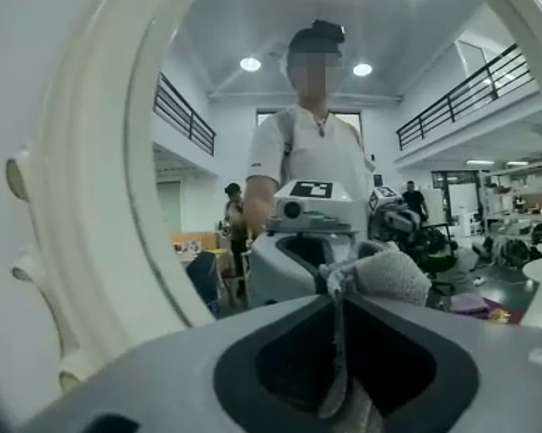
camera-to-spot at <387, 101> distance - 5.521 metres
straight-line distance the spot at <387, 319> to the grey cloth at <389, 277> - 0.042 metres
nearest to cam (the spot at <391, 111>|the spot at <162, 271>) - the spot at <162, 271>
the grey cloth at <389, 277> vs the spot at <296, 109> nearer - the grey cloth at <389, 277>
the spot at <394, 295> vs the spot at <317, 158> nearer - the spot at <394, 295>
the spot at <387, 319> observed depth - 0.071 metres
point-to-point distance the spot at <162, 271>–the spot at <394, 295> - 0.131 metres
